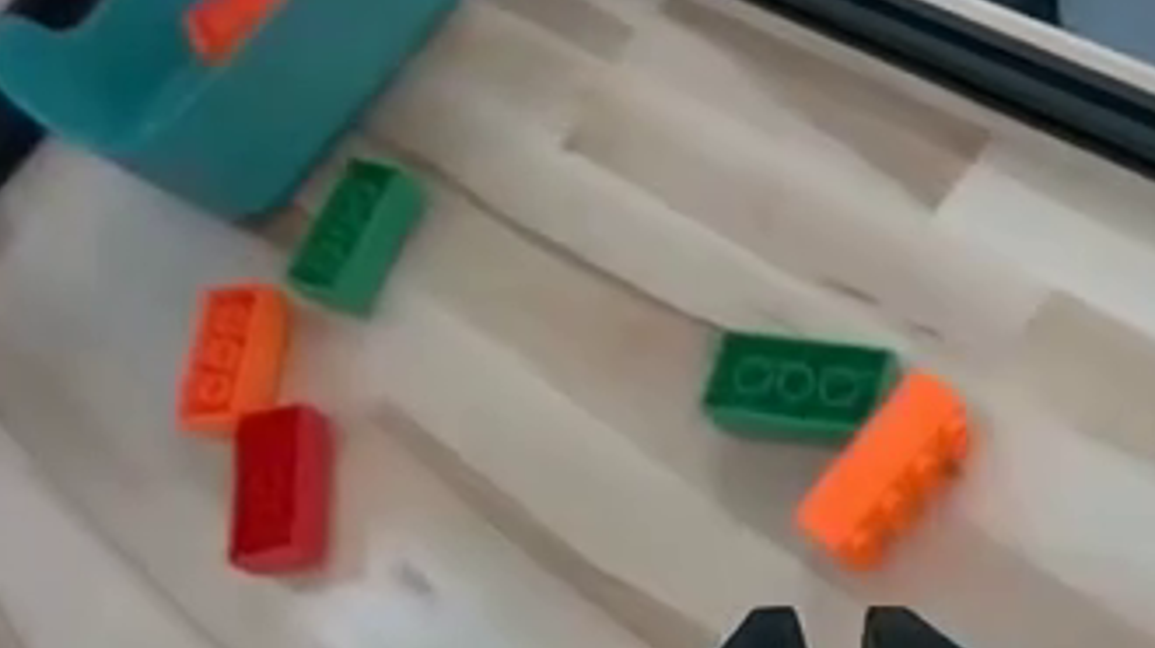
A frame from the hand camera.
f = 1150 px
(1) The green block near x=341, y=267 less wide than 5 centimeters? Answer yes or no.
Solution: Yes.
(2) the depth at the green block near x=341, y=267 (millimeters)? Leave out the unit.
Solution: 478
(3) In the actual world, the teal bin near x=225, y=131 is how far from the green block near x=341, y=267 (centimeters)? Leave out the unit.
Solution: 7.5
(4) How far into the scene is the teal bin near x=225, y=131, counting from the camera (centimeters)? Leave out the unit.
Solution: 47.7
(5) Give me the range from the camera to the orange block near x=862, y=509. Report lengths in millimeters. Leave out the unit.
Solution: 362
